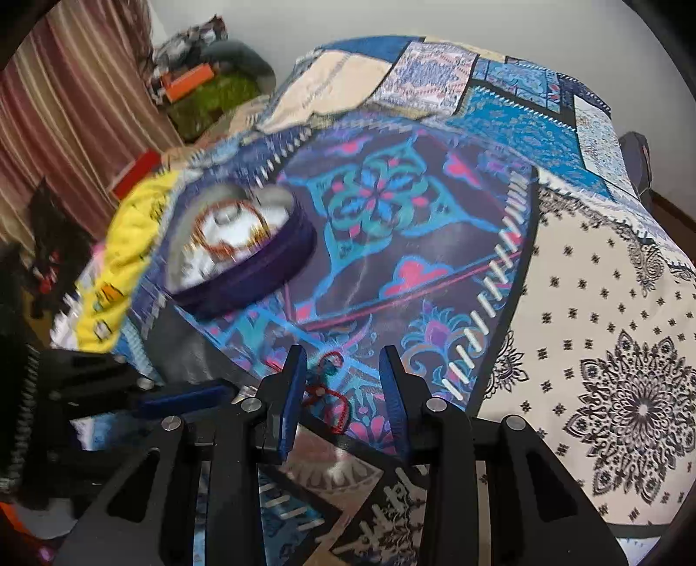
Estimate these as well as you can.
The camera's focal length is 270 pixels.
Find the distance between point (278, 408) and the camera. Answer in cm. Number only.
7.8
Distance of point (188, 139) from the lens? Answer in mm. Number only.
1372
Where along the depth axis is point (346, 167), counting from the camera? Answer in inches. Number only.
7.5
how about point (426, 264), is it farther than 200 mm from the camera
No
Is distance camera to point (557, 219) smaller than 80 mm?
No
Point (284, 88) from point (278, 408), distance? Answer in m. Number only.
0.594
